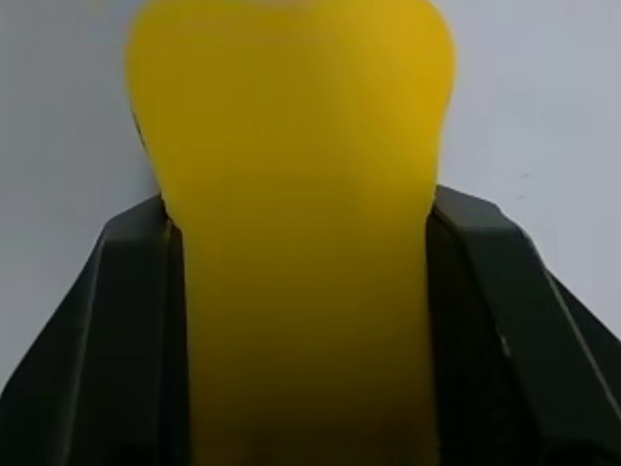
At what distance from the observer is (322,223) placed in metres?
0.084

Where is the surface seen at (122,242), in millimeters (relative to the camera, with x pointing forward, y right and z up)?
(82, -19, -1)

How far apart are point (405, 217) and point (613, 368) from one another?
0.93 inches

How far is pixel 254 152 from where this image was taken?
0.084 meters

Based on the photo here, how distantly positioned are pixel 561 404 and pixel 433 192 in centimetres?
2.7

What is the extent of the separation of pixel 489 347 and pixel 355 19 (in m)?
0.037

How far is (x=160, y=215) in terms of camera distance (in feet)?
0.284

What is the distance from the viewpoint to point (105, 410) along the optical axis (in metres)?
0.064

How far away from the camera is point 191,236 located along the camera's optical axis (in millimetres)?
83

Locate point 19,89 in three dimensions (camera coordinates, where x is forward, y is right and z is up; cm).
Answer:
(12.2, -4.5, 2.2)

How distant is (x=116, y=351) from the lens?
6.8cm

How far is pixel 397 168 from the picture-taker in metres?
0.086

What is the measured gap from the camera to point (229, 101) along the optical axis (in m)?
0.084

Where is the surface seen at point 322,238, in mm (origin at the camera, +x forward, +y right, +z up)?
(84, 1, 0)

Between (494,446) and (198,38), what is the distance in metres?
0.048

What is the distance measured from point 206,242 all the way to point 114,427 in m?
0.025

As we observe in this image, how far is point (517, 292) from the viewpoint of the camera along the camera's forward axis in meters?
0.075
